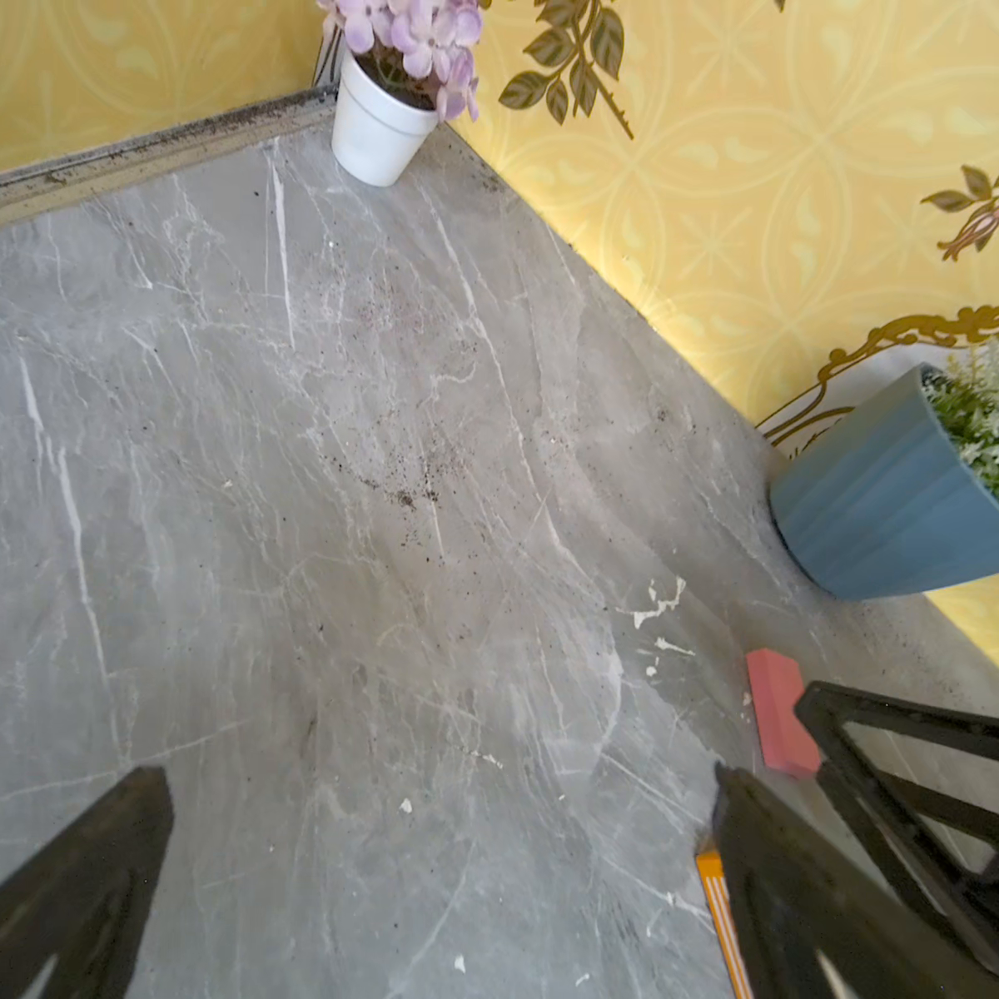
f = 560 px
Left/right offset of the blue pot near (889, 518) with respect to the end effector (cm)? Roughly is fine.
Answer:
right by 29 cm
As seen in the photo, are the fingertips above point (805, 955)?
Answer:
yes
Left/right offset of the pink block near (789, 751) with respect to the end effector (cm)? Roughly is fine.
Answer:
right by 20 cm
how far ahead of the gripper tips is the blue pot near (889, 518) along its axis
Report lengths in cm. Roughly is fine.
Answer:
25 cm
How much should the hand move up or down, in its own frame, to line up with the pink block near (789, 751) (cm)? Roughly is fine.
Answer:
down by 17 cm
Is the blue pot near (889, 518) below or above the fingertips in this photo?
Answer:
above
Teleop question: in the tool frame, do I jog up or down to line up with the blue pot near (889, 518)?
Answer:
down
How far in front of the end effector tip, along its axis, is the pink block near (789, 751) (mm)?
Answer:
149 mm
